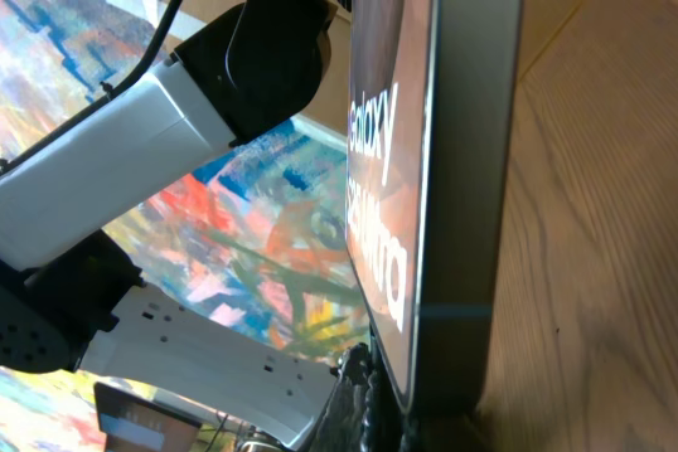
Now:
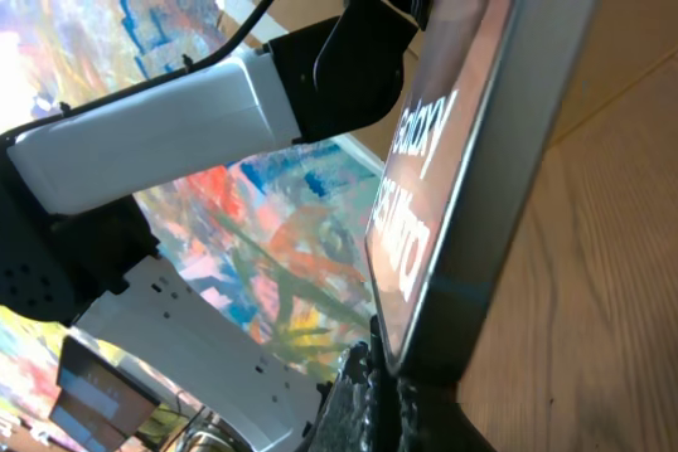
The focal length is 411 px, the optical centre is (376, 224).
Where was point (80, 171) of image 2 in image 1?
[38, 217]
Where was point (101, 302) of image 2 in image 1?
[96, 342]
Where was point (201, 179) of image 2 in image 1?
[183, 201]
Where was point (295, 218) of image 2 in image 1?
[284, 217]
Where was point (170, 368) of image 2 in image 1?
[186, 388]
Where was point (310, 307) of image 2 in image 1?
[322, 300]
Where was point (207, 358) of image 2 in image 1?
[215, 366]
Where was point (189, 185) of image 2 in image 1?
[174, 210]
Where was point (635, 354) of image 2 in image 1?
[625, 266]
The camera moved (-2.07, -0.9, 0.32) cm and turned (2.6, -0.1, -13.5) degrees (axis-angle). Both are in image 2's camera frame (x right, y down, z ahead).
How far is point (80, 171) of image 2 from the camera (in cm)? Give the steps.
Match in image 1: (38, 217)
Lens distortion: small
Without the rotation = (38, 217) rotated by (-2.6, 0.1, 13.5) degrees = (49, 157)
Disparity in x = 49 - 80 = -31 px
Pixels from centre = 49 - 376 = -327 px
Depth = (focal length · move right - pixels from centre · move ahead) / disparity = (411 · (-2.07) - (-327) · 0.32) / (-31) = (-850.77 - (-104.64)) / (-31) = -746.13 / (-31) = 24.1 cm
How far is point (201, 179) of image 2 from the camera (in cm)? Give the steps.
Match in image 1: (183, 201)
Lens distortion: small
Without the rotation = (183, 201) rotated by (-2.6, 0.1, 13.5) degrees = (193, 175)
Disparity in x = 193 - 201 = -8 px, too small to triangulate
Depth ≈ 103.1 cm
